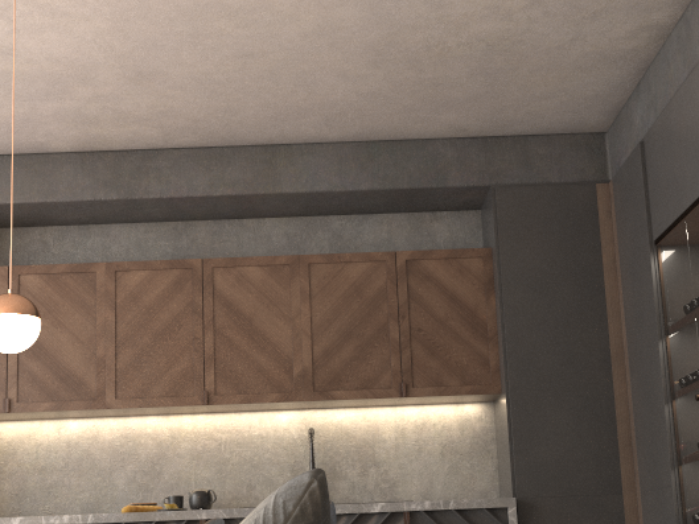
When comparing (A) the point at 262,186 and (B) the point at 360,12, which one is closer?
(B) the point at 360,12

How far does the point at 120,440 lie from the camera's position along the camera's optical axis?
22.6 ft

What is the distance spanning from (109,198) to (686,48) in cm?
328

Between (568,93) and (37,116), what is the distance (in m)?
2.85

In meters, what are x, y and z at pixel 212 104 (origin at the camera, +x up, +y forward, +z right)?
(0.83, 6.24, -0.73)

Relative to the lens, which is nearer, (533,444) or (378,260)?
(533,444)

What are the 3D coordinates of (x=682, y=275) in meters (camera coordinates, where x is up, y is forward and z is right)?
(-0.06, 5.57, 1.58)

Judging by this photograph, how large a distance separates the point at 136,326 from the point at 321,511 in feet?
17.6

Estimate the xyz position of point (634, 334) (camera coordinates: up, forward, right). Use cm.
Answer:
(-39, 632, 154)

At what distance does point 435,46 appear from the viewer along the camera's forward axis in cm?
567

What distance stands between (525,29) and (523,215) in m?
1.48

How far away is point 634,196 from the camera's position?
20.5 ft

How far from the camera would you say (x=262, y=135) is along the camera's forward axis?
22.0ft

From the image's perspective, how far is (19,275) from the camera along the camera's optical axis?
267 inches

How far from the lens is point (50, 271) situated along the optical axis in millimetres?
6788

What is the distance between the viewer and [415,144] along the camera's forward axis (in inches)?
270

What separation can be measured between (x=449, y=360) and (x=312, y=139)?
1.51 metres

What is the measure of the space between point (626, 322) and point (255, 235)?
7.54ft

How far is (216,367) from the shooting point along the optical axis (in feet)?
21.9

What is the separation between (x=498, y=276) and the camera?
668cm

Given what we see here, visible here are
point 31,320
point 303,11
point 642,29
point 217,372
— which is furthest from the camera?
point 217,372

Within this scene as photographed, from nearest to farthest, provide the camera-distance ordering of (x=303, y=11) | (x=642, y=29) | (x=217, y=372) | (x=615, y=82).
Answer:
1. (x=303, y=11)
2. (x=642, y=29)
3. (x=615, y=82)
4. (x=217, y=372)

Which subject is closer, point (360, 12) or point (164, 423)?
point (360, 12)
